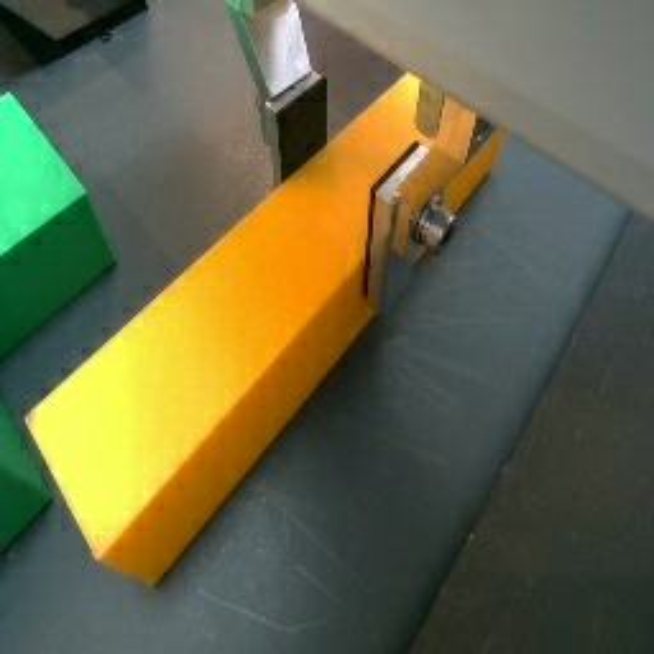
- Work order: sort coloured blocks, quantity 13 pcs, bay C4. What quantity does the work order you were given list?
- 13 pcs
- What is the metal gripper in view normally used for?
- It is normally used for grasping and holding objects so they can be moved.
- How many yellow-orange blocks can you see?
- There is one yellow-orange block.
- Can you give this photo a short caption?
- A robot gripper's fingers are placed on either side of a long yellow-orange block on a dark grey surface.
- What's the camera depth reading for pixel <93, 123>?
- 20 centimetres
